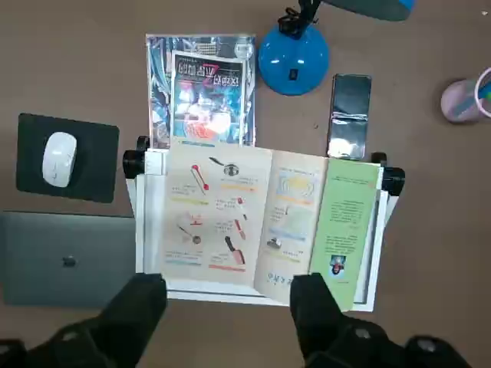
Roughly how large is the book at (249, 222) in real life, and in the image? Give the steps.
Real size ≈ 32.5 cm
Opposite edges: (164, 210), (363, 238)
Apparent size = √((363 − 164)² + (238 − 210)²) = 201 px
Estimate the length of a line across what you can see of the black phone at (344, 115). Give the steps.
Real size ≈ 7.4 cm
Opposite edges: (330, 114), (367, 118)
Apparent size = √((367 − 330)² + (118 − 114)²) = 37 px
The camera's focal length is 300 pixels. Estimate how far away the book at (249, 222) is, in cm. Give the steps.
Distance from the camera = focal length × real size ÷ apparent size = 300 × 32.5 ÷ 201 = 48.5 cm
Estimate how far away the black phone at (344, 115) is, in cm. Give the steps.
Distance from the camera = focal length × real size ÷ apparent size = 300 × 7.4 ÷ 37 = 60.0 cm
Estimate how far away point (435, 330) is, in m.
0.653
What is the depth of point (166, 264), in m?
0.501
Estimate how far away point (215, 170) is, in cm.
48.3
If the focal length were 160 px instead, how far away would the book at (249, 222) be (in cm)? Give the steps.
Distance from the camera = focal length × real size ÷ apparent size = 160 × 32.5 ÷ 201 = 25.9 cm
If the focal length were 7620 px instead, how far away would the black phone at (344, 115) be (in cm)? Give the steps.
Distance from the camera = focal length × real size ÷ apparent size = 7620 × 7.4 ÷ 37 = 1524.0 cm
